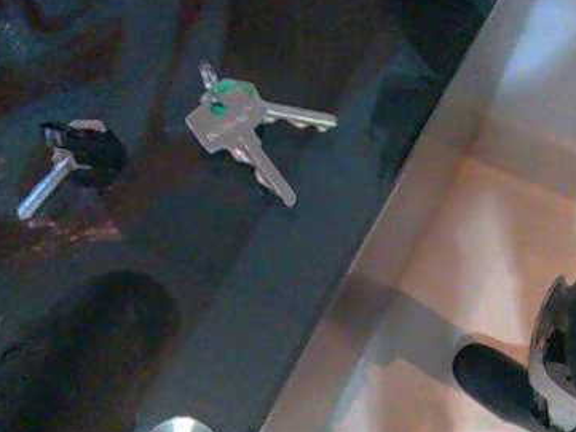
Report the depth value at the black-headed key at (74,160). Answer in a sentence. That's 244mm.
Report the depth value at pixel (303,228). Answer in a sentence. That's 240mm.
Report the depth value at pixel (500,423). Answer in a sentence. That's 705mm.
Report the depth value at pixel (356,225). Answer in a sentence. That's 241mm.
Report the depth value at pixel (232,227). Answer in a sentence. That's 240mm.
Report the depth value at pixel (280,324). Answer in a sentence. That's 227mm.
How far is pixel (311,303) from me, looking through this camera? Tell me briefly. 230mm or so.
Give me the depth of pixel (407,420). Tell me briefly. Maybe 713mm.
